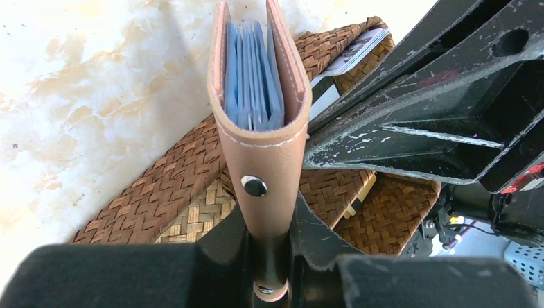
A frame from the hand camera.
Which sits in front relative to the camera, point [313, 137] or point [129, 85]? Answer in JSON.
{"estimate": "point [313, 137]"}

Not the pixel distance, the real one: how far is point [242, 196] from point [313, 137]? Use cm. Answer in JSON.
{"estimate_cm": 5.4}

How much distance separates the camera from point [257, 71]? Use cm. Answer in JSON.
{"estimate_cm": 8.2}

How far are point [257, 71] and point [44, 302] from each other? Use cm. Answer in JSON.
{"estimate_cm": 6.7}

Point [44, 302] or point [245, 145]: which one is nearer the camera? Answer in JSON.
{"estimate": "point [44, 302]"}

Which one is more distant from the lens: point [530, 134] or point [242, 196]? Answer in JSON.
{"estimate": "point [530, 134]"}

